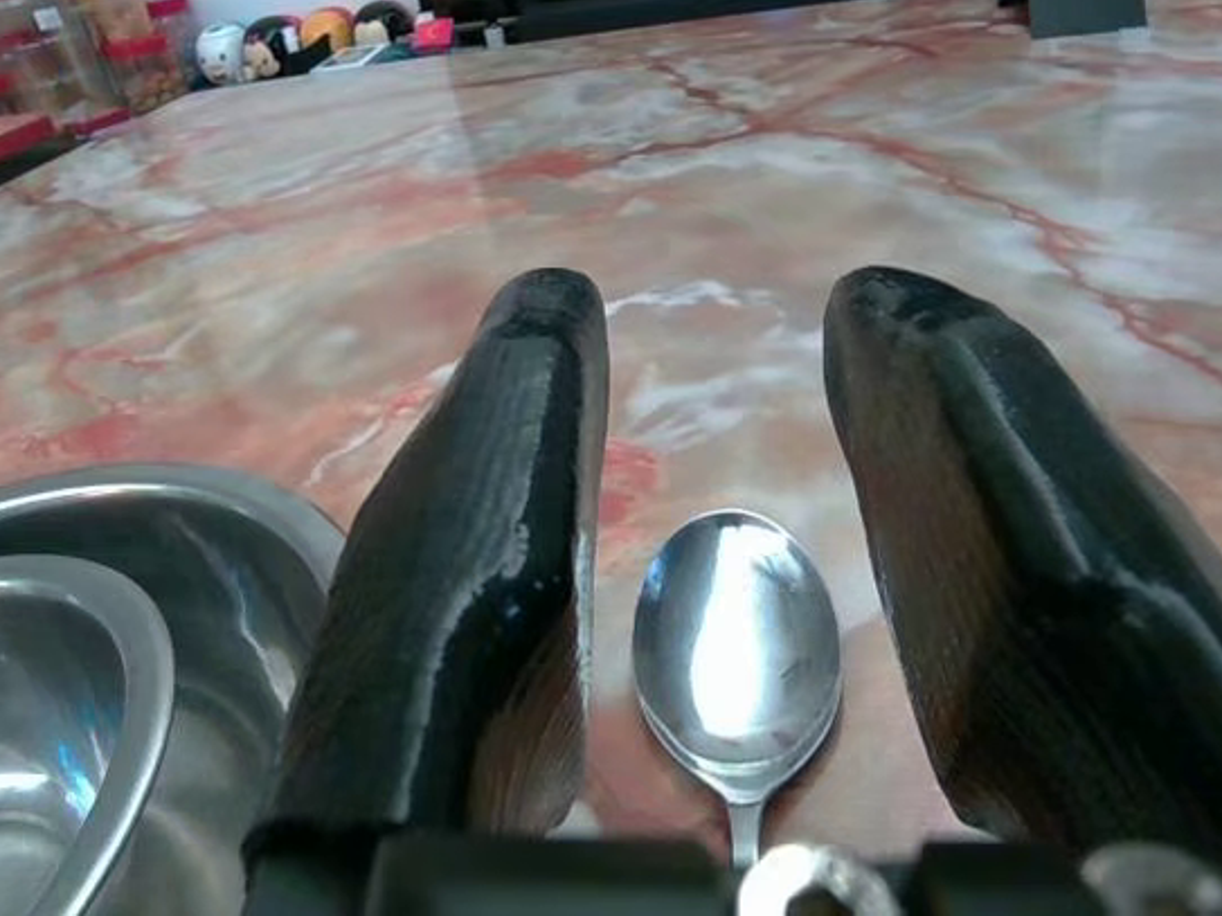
Query: How wide do my fingers need to spread to hold the spoon at <737, 629> in centimetres? Reply in plain English.
Result: Approximately 4.0 centimeters.
